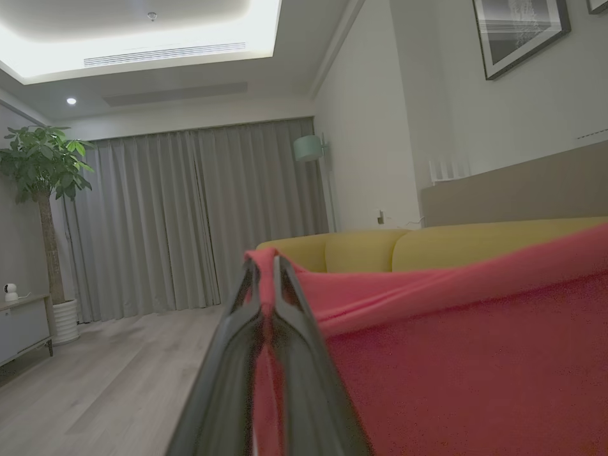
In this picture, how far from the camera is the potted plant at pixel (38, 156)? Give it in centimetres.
231.2 centimetres

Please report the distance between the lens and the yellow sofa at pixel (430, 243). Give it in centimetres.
134.1 centimetres

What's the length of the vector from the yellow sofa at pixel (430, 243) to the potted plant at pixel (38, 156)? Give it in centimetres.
296.0 centimetres

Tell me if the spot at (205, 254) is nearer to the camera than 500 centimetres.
Yes

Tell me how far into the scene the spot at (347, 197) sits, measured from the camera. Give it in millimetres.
2997 millimetres

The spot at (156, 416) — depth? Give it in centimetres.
125.7 centimetres

